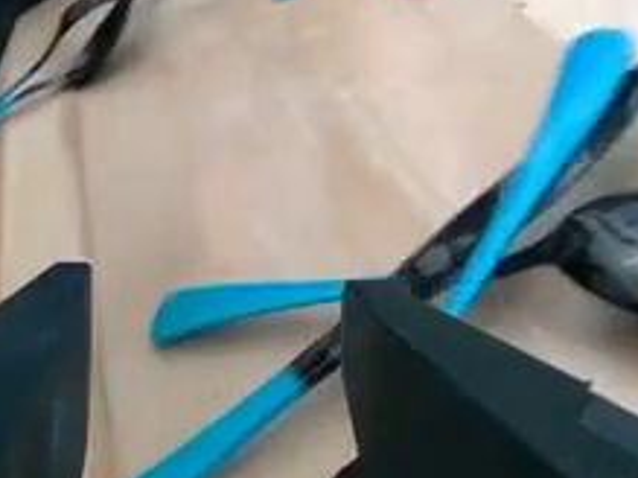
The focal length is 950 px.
(1) Depth of the surface at (117,161) from the viewer, in cm? Return JSON.
Solution: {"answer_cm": 41.5}
(2) What's the camera depth reading for the surface at (616,237), in cm? Return JSON.
Solution: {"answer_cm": 24.7}
(3) How far into the scene is the surface at (525,68), counting from the camera, in cm? Return JSON.
Solution: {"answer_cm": 33.4}
(4) If I'm looking through this camera, how far away is the surface at (310,269), in cm? Return JSON.
Solution: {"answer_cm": 31.2}
(5) Report the depth value at the surface at (627,292). (in cm) Return JSON.
Solution: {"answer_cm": 23.9}
(6) whether the surface at (604,220) is farther from the viewer than the surface at (563,4)
Return JSON.
Solution: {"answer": false}
